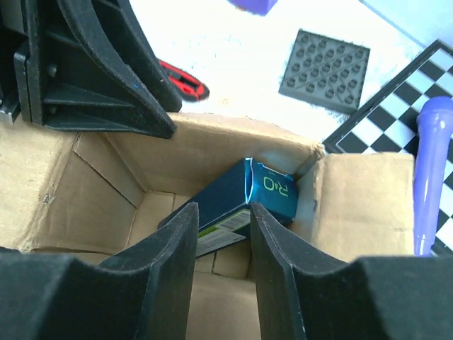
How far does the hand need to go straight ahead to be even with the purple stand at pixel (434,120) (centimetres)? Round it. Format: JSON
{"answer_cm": 22}

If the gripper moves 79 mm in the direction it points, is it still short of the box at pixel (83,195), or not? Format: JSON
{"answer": false}

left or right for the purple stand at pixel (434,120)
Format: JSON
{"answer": "right"}

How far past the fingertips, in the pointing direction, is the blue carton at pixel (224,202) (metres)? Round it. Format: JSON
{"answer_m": 0.04}

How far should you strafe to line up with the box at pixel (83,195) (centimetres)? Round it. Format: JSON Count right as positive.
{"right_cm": -10}

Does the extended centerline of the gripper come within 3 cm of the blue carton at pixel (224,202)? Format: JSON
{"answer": false}

